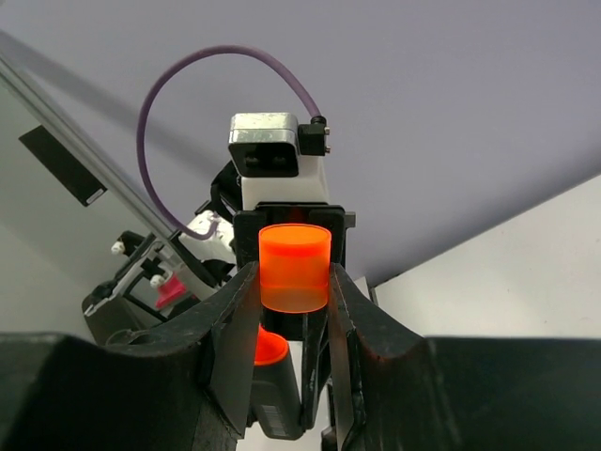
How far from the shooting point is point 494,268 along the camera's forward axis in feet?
2.35

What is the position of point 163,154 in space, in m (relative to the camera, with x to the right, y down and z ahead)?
(-0.298, -0.141, 0.756)

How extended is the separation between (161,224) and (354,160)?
44.7cm

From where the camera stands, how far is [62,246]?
2365 millimetres

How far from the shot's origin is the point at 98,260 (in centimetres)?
241.6

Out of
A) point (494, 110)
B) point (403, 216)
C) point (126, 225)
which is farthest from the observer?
point (126, 225)

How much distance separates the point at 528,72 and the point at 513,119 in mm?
89

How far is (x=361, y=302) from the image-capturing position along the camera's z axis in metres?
0.10

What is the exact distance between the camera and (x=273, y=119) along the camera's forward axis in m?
0.22

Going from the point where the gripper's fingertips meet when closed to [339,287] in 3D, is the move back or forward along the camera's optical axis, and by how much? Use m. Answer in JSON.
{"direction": "back", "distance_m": 0.037}

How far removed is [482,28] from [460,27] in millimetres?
40

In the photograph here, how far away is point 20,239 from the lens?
2.34m

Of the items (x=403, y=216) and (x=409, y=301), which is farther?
(x=403, y=216)

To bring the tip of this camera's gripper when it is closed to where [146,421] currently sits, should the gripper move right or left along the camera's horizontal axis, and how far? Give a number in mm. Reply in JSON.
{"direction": "left", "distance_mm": 18}

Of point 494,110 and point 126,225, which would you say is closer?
point 494,110

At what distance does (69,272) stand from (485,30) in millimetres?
2733

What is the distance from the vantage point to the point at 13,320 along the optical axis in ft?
7.41

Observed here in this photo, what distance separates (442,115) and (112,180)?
0.69 meters

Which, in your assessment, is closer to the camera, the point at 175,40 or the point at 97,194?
the point at 175,40

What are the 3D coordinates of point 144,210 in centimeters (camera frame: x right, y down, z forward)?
(-36.0, -2.6, 80.3)

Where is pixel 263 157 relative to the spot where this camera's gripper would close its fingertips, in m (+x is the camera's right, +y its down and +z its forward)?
(-0.023, -0.060, 0.083)

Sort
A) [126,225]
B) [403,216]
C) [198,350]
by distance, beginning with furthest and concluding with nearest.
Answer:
[126,225] > [403,216] > [198,350]

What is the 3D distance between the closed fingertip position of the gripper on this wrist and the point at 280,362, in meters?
0.05

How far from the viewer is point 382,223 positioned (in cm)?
85.1

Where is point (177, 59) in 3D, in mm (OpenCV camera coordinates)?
(-241, -299, 670)

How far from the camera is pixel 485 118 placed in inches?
29.03

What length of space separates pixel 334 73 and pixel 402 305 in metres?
0.49
